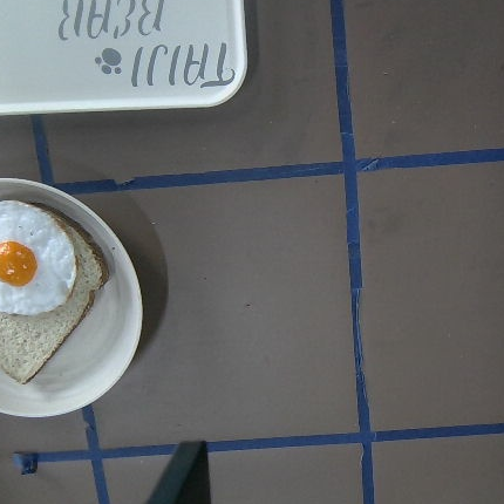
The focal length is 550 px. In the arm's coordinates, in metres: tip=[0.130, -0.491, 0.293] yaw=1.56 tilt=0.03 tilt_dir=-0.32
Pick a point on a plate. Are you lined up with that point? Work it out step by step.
Plate: at (95, 356)
Where the gripper would land: (349, 272)
Offset right in the picture ≈ -0.218 m
Offset up in the picture ≈ -0.068 m
Picture right, in the arm's axes = (cos(yaw), sin(yaw)) = (cos(1.56), sin(1.56)) = (0.011, 1.000)
Picture up, in the arm's axes = (-sin(yaw), cos(yaw)) = (-1.000, 0.011)
Move = offset right × picture right + offset up × picture up = -0.218 × (0.011, 1.000) + (-0.068) × (-1.000, 0.011) = (0.066, -0.219) m
Target = tip + move = (0.130, -0.491) + (0.066, -0.219) = (0.196, -0.710) m
Length of the move = √(0.066² + (-0.219)²) = 0.229 m
Lined up (within 0.02 m)? 0.229 ≥ 0.02, so no
